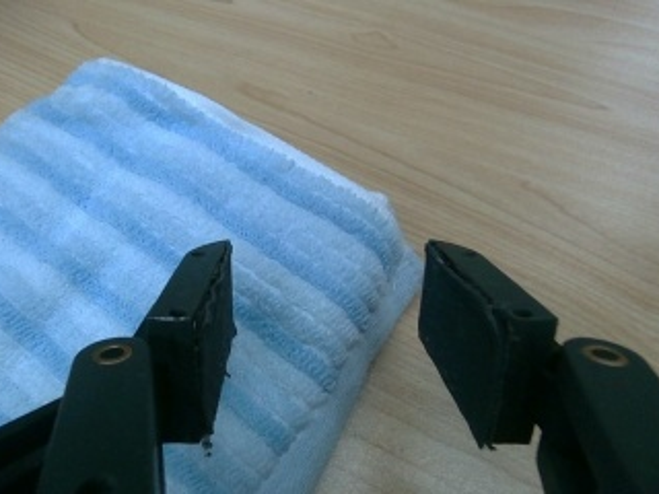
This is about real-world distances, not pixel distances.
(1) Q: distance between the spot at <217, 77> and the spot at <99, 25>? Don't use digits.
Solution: sixty-seven millimetres
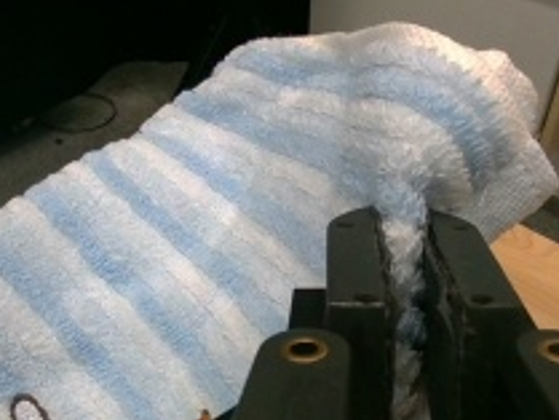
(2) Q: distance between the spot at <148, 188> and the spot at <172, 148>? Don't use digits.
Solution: sixteen millimetres
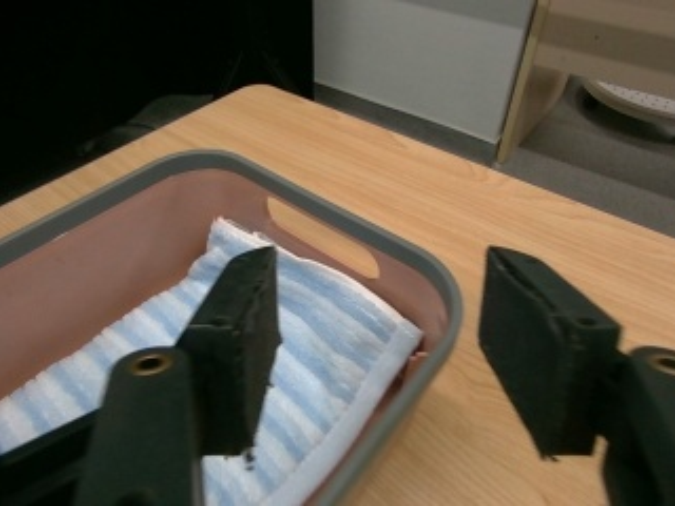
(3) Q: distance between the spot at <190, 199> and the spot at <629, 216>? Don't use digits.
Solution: one thousand three hundred twenty-seven millimetres
